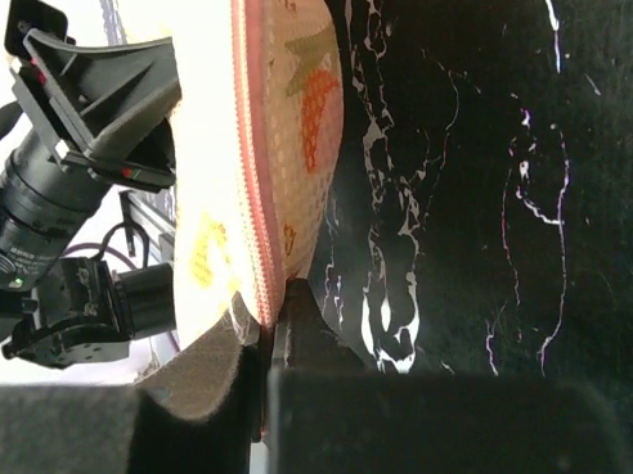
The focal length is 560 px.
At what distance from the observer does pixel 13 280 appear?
342 mm

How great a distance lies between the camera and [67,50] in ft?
0.987

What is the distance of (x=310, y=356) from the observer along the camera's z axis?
9.0 centimetres

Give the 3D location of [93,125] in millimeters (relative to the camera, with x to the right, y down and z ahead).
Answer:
(-115, -58, 284)

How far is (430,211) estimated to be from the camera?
0.630 ft

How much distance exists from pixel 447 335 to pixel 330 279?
0.083 metres

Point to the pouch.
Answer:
[261, 207]

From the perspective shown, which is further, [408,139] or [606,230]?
[408,139]

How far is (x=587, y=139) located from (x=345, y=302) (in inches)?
5.76

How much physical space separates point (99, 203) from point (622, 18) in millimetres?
294

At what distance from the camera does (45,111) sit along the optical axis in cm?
29.4

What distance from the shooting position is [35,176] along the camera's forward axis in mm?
309

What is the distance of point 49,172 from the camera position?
0.307 metres

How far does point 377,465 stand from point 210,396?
4.5 cm

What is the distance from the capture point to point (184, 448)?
47 mm

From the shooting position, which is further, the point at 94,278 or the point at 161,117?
the point at 94,278

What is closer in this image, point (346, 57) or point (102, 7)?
point (346, 57)

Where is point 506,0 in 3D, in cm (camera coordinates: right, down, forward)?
(5.0, -6.3, 14.7)
